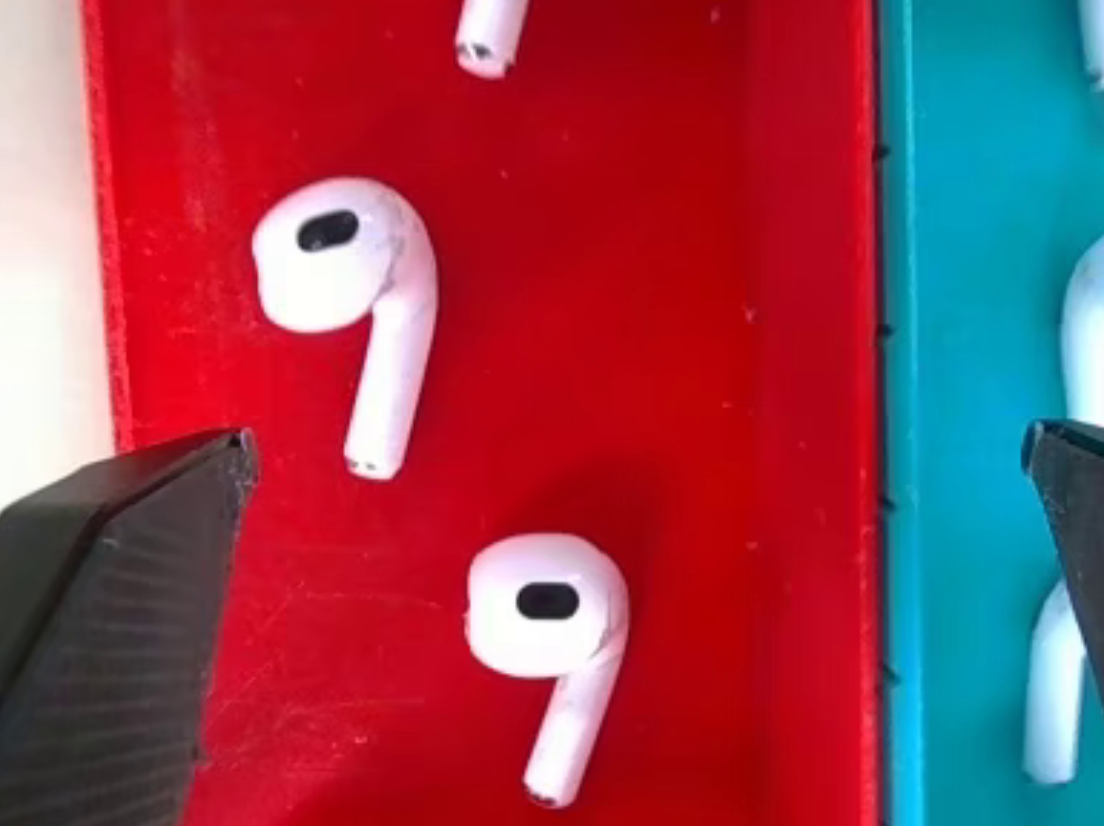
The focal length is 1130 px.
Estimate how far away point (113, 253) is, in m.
0.146
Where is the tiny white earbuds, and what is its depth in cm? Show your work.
Position in the image: (357, 271)
Endpoints: (299, 189), (418, 403)
Size in the image = sqrt((418 - 299)^2 + (403 - 189)^2) = 245 px
Actual size ≈ 3.2 cm
Distance from the camera = focal length * actual size / size in the image = 1130 * 3.2 / 245 = 14.8 cm
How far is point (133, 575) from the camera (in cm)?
7.7
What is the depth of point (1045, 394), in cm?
16.8
